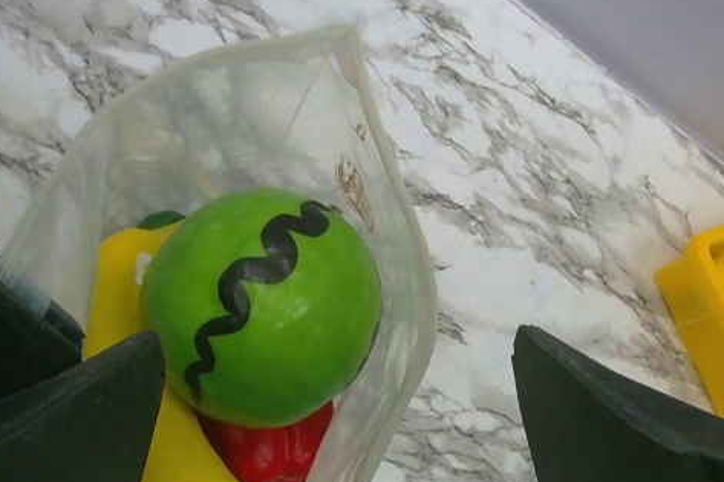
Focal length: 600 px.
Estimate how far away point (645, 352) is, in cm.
48.6
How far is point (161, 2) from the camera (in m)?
0.439
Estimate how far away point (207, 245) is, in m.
0.179
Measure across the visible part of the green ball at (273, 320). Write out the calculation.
Actual size: about 7.3 cm
Opposite edges: (193, 213), (331, 396)
Size in the image = sqrt((331 - 193)^2 + (396 - 213)^2) = 229 px
